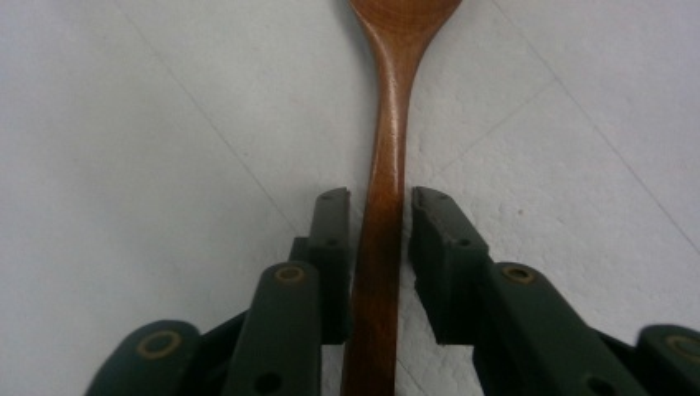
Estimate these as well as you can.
the spoon @ (388, 124) range from camera (cm) ... 9
the spot at pixel (60, 339) camera depth (cm) ... 11
the spot at pixel (251, 48) z-depth (cm) ... 11
range the spot at pixel (251, 48) to the spoon @ (388, 124) (cm) ... 5
straight-line distance the spot at pixel (43, 89) to the spot at pixel (98, 129) (cm) ... 2
